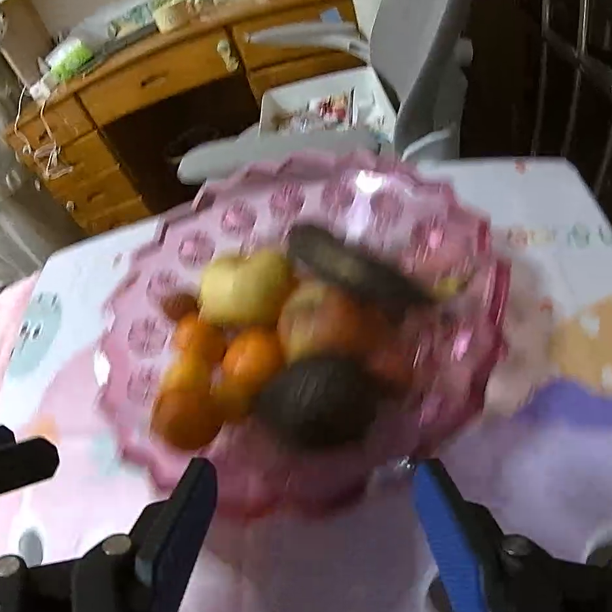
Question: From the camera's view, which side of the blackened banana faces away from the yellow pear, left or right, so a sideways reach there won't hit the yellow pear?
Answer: Right

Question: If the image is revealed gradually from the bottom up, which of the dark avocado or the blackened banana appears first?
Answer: The dark avocado

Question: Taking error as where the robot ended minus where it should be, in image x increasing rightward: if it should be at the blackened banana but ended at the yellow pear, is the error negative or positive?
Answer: Negative

